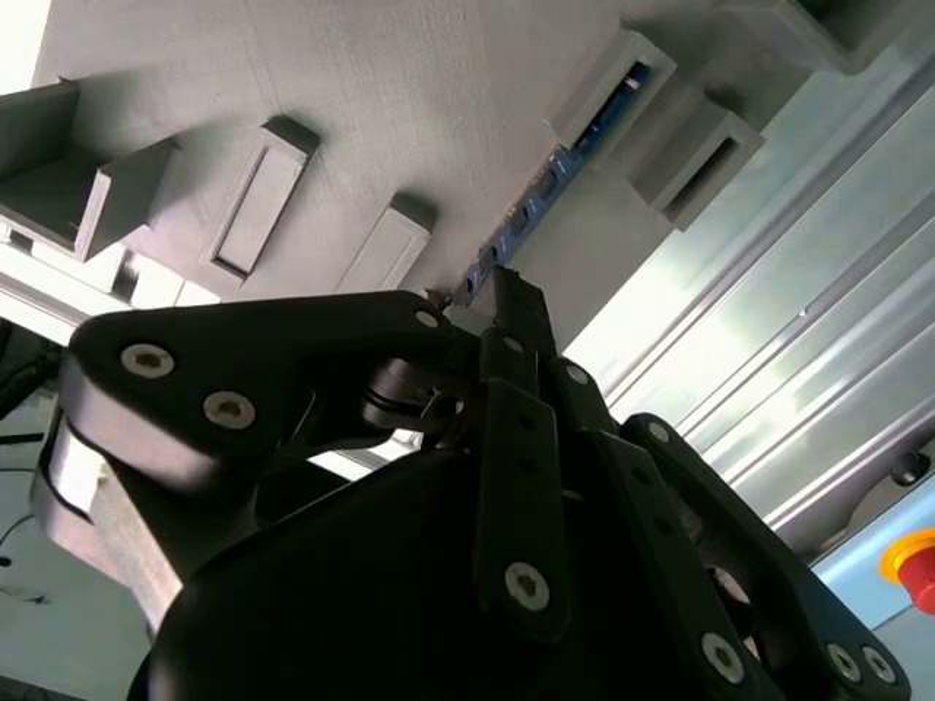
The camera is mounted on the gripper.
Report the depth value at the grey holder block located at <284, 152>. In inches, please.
about 7.3 inches
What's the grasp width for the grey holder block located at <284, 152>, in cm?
about 1.7 centimeters
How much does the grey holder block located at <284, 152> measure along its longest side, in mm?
about 59 millimeters
